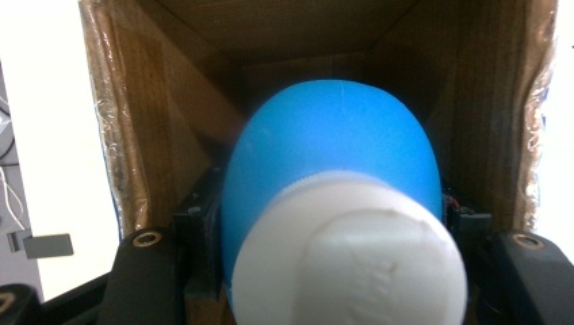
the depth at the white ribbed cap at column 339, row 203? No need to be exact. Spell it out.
Two inches
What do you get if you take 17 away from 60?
43
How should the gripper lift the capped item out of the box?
Hold it firmly by its sides and lift it straight up so it clears the cardboard walls.
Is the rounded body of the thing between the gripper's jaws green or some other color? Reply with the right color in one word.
Blue
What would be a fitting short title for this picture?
Gripper reaching into a cardboard box
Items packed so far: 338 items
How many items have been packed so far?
338 items
